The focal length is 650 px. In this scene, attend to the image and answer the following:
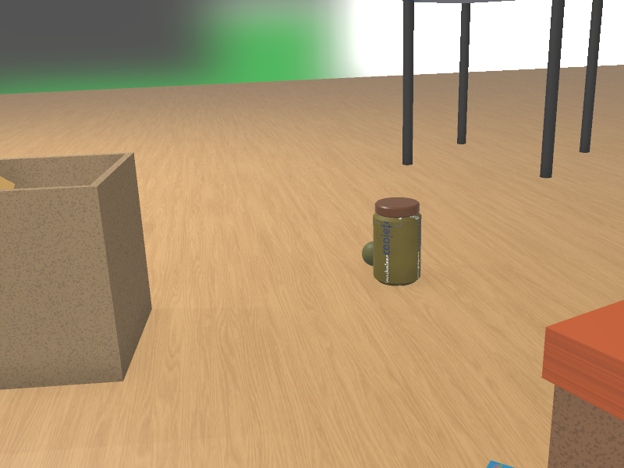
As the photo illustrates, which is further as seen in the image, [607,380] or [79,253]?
[79,253]

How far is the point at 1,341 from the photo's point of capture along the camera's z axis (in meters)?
0.695

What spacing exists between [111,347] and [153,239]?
533 mm

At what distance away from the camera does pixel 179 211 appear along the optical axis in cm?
141.3

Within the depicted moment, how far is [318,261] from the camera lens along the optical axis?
3.522 ft

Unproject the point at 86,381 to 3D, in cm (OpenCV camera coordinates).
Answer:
(-24.7, 16.2, 71.6)

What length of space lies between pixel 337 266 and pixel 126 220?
38.1 centimetres

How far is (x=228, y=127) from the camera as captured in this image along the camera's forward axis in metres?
2.686

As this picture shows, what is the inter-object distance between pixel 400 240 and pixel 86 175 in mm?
435

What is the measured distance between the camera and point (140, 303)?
2.728 feet

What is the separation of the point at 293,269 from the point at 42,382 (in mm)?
436

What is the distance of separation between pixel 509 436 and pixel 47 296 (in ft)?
1.580

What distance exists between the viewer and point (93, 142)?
242.3 centimetres

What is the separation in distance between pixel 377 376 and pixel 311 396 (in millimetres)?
81

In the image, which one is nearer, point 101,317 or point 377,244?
point 101,317

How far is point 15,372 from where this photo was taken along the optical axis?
0.707 meters

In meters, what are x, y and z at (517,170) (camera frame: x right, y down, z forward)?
(0.534, -0.165, 1.695)

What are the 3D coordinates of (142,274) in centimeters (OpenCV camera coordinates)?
(-22.3, 5.4, 85.6)

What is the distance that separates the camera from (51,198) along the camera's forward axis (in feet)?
2.149

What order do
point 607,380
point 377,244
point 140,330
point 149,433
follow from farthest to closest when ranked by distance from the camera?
1. point 377,244
2. point 140,330
3. point 149,433
4. point 607,380

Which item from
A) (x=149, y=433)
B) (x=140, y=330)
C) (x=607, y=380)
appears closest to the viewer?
(x=607, y=380)

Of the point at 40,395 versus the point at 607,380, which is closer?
the point at 607,380

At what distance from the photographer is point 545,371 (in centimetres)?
35.7
